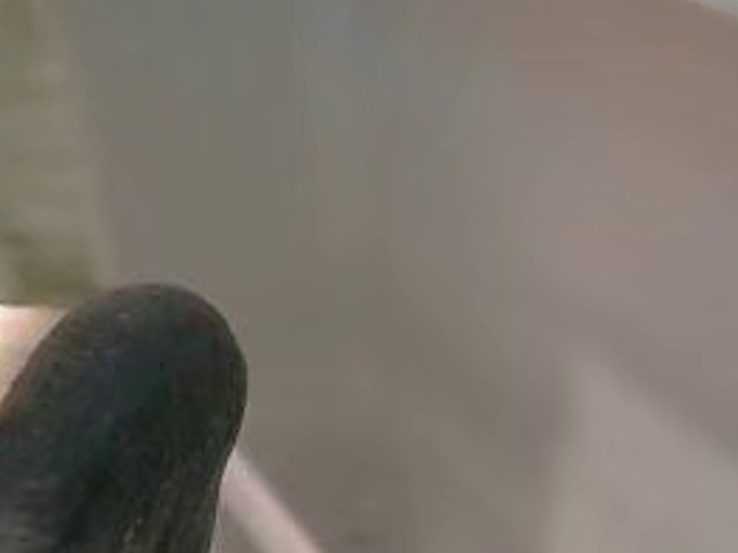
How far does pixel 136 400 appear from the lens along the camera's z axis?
0.259 feet

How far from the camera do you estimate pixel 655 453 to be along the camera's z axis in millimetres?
293

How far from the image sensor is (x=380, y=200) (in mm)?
386

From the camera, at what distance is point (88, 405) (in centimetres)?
7.7

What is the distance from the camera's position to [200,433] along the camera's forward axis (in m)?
0.087

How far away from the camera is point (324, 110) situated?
0.383 metres

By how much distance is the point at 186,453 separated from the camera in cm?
8.3

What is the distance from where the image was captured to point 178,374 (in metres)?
0.086

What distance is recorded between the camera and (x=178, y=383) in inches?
3.34
